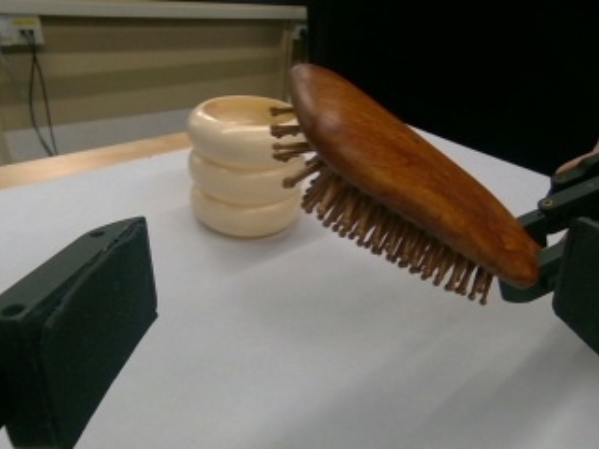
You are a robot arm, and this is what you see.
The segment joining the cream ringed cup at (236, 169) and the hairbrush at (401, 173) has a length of 0.203m.
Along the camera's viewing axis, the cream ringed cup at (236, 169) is 0.320m out.
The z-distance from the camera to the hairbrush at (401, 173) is 0.137m.
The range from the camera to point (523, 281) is 0.160m.
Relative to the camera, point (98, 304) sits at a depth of 0.070m.
